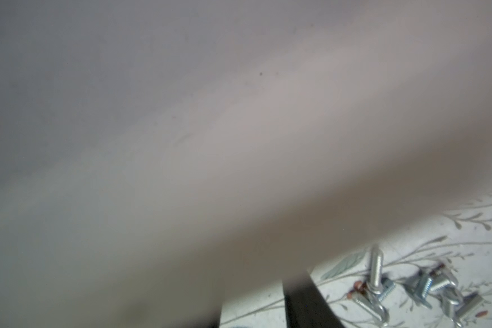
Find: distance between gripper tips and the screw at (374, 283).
6.6 centimeters.
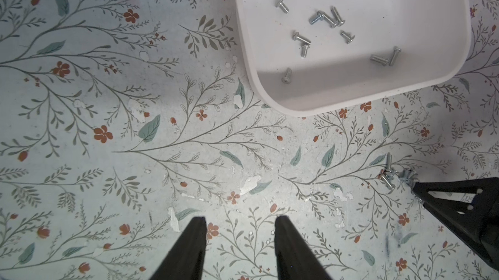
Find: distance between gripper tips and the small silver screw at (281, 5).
23.0 centimeters.
